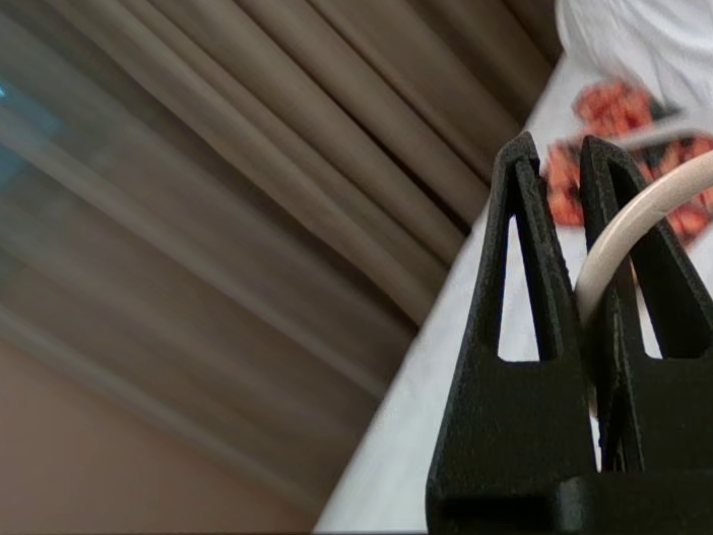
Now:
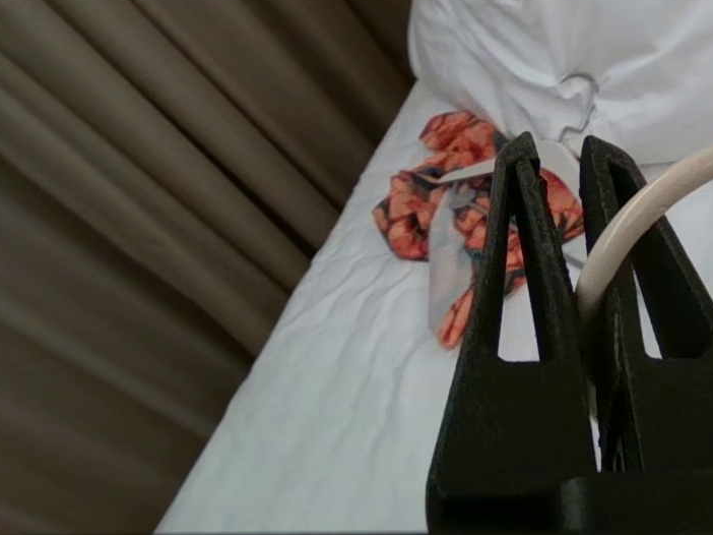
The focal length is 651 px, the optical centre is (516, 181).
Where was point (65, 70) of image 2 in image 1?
[251, 62]
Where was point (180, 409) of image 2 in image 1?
[354, 369]
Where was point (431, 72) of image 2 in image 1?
[581, 45]
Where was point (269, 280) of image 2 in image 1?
[426, 251]
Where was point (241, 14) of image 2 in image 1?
[395, 2]
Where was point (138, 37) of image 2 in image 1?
[309, 28]
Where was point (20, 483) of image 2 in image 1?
[228, 424]
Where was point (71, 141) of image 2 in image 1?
[258, 125]
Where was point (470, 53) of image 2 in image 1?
[624, 23]
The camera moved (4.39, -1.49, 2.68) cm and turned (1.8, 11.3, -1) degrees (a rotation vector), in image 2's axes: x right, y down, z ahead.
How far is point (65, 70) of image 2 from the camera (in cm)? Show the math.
Same point in image 1: (251, 62)
Lens distortion: too large to triangulate
Depth ≈ 130.4 cm
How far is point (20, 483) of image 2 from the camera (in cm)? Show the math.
Same point in image 1: (228, 424)
Lens distortion: too large to triangulate
Depth ≈ 126.3 cm
